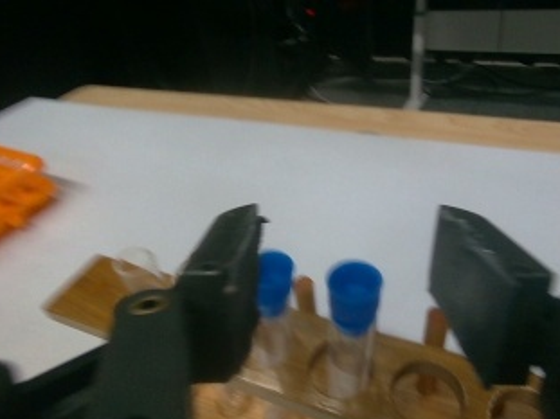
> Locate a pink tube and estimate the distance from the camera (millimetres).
I'd need a view that shows the pink tube, and this one doesn't.
